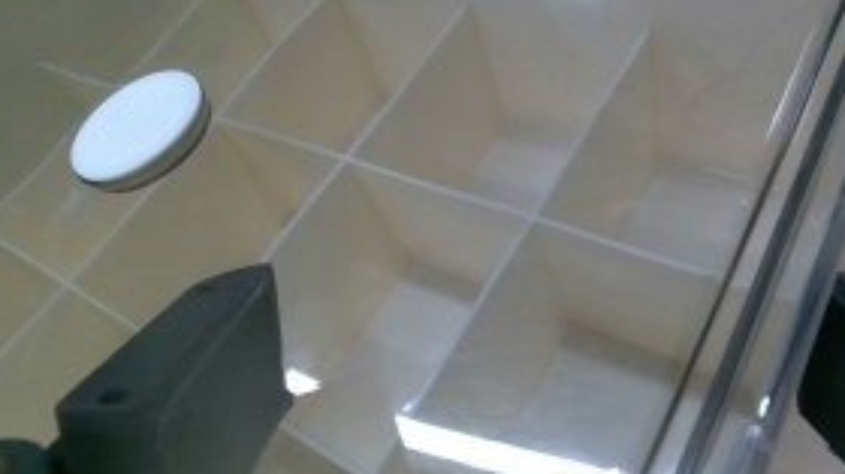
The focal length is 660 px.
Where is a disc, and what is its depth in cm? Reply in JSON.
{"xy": [137, 131], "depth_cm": 14.9}
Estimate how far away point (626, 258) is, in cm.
13.6
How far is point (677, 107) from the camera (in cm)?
18.0
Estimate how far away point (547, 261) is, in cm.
15.3
